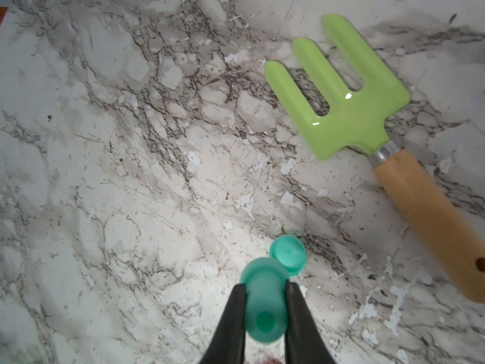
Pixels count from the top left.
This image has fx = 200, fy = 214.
Tell me how far into the scene the green garden fork located at (345, 94) sits, measured from the camera. Roughly is fine.
=> 0.14 m.
What's the camera's distance to the round teal cap located at (288, 256)? Roughly is fine.
=> 0.13 m.
What's the depth to the teal stamp located at (263, 302)? Roughly is fine.
=> 0.08 m.
Which would the camera see as farther away: pixel (479, 179) or pixel (93, 216)?
=> Pixel (93, 216).
Is pixel (402, 326) or pixel (127, 163) the nearer one?
=> Pixel (402, 326).
How far away does pixel (174, 102) sit from the point where this was shot? Roughly is fine.
=> 0.19 m.
